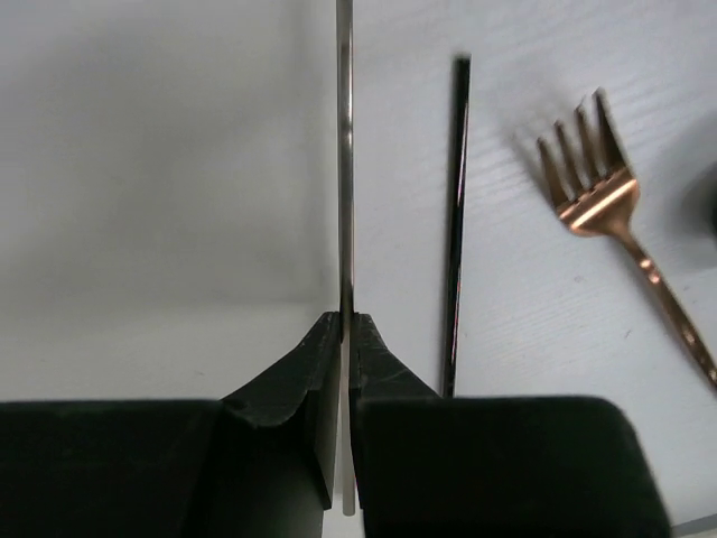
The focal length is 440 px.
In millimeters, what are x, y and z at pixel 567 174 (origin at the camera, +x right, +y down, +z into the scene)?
(66, -32, 140)

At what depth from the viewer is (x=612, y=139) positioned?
0.134 metres

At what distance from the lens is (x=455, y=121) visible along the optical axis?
0.129 m

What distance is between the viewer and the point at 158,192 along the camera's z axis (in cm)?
13.1

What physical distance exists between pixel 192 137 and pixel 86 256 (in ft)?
0.181

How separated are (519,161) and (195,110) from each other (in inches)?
3.87

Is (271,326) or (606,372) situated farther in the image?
(606,372)

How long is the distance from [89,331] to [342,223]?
10.1cm

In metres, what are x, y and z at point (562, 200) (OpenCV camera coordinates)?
(0.067, -0.025, 0.145)

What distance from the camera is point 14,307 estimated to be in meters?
0.149

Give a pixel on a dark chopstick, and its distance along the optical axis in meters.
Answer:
[456, 224], 0.148 meters

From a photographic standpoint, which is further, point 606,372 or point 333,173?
point 606,372

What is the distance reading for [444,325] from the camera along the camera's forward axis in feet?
0.573

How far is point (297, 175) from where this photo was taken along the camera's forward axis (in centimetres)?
13.4

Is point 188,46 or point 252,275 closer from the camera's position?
point 188,46

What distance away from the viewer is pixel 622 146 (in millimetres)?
140

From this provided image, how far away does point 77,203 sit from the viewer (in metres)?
0.131

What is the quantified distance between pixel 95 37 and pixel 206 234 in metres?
0.059

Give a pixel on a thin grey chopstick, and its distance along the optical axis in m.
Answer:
(345, 168), 0.132 m

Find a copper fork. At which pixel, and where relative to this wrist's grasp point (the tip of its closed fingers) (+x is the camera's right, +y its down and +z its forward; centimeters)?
(611, 213), offset (9.2, -3.7, 0.0)
